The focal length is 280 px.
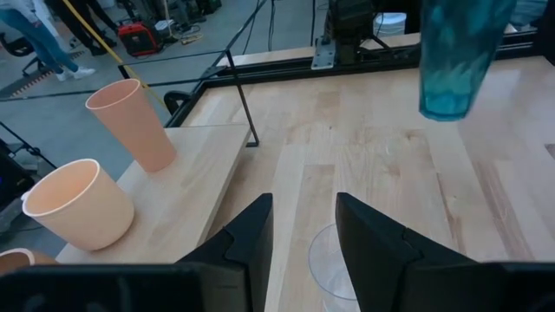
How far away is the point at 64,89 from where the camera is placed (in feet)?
11.680

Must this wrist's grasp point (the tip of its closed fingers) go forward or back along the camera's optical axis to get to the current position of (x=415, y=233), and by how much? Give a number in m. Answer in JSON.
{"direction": "back", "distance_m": 0.037}

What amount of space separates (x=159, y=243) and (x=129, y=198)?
8.6cm

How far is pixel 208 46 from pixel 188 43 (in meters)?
0.414

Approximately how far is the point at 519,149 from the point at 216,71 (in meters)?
0.656

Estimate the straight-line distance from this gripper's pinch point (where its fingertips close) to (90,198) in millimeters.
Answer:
294

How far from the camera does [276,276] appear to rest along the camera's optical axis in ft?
1.080

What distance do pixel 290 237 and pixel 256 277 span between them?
0.301 meters

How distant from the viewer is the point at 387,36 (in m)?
0.708

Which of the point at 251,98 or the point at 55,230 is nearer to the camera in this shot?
the point at 55,230

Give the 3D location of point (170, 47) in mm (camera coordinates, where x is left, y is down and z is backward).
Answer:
(1515, -1548, -3872)

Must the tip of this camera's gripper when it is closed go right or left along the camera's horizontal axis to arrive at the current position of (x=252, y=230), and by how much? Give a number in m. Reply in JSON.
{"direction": "left", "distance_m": 0.017}

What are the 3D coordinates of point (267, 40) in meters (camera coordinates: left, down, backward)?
(0.140, -1.362, -3.218)

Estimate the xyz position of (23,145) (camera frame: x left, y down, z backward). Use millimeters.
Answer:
(2150, -115, -2335)

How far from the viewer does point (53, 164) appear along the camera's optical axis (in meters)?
2.208

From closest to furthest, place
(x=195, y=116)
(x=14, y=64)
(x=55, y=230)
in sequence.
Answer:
(x=55, y=230) < (x=195, y=116) < (x=14, y=64)

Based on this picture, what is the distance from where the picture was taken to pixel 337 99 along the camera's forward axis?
568 mm

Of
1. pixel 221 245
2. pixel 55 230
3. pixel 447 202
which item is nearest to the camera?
pixel 221 245

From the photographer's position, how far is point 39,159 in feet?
7.134

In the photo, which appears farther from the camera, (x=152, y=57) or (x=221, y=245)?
(x=152, y=57)

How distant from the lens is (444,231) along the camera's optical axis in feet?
1.057

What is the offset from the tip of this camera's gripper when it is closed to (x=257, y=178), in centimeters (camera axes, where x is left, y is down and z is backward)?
(4.5, 1.2, -34.4)

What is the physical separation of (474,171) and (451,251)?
0.381 metres

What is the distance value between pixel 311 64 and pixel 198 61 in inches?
115.75

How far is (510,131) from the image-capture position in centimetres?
40.8

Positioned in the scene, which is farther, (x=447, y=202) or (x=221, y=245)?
(x=447, y=202)

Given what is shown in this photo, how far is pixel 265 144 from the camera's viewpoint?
1.682ft
